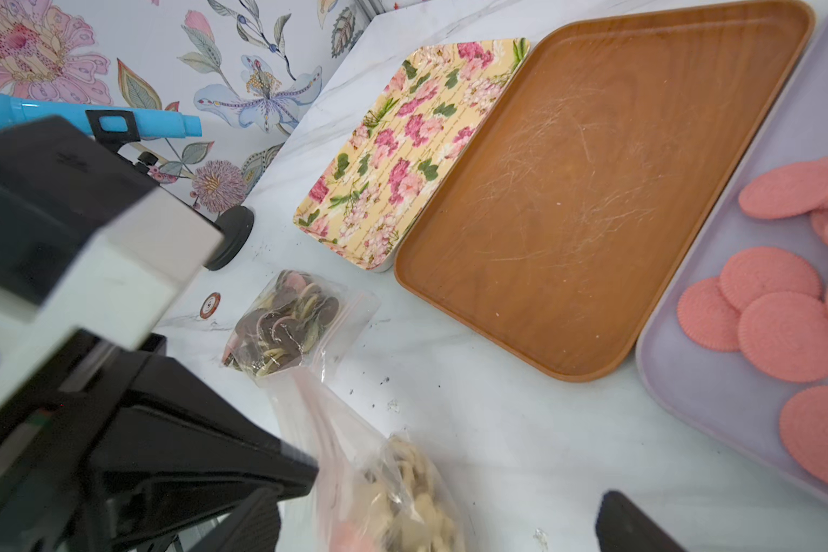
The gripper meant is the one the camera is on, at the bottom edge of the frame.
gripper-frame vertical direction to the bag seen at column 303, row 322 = Down
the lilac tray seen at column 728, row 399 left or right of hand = Right
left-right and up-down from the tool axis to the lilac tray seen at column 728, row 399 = 5.9 inches right, 1.4 inches down
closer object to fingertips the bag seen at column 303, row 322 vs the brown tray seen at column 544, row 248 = The brown tray
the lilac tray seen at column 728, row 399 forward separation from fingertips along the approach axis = 3.5 inches
